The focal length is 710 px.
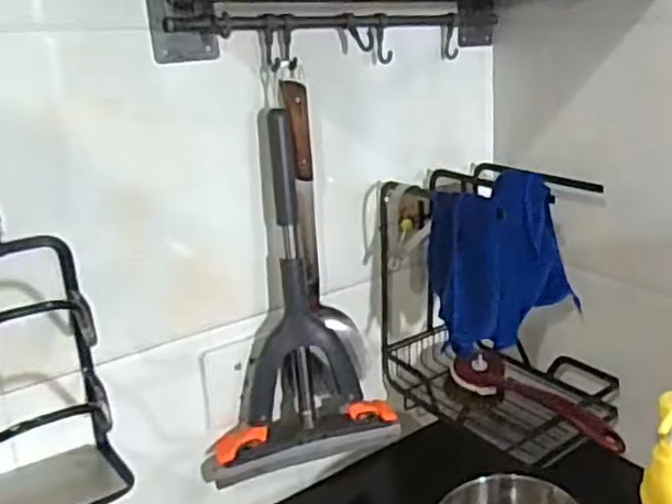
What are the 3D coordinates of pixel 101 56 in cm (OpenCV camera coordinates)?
(-19.9, -17.2, 66.6)

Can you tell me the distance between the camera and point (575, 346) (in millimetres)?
872

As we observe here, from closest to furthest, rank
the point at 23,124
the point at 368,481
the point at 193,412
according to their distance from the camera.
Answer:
the point at 23,124 < the point at 193,412 < the point at 368,481

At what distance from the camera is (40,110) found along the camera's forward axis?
0.649 meters

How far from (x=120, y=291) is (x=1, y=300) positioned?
9.3cm

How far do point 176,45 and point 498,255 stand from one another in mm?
362

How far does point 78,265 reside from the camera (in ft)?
2.253

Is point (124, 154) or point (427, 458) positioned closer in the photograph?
point (124, 154)

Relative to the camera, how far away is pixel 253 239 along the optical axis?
0.776 meters

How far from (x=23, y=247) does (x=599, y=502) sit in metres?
0.771

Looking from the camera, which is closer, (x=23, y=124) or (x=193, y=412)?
(x=23, y=124)

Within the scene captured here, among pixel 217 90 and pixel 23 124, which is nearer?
pixel 23 124

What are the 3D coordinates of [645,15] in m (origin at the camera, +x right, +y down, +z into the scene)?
(0.323, -0.249, 0.689)

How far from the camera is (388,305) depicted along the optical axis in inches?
35.21

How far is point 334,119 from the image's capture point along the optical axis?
0.793 meters

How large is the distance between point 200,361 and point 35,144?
26.5cm

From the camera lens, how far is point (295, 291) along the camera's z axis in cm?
76.9

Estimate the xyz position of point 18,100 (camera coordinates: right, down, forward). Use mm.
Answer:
(-251, -125, 637)

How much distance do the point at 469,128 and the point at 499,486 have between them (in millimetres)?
435

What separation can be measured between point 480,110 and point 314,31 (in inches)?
10.13

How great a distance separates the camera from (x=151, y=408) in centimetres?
77.2

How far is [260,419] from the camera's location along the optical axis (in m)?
0.791

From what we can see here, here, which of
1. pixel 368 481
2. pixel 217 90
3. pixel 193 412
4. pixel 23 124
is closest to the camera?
pixel 23 124
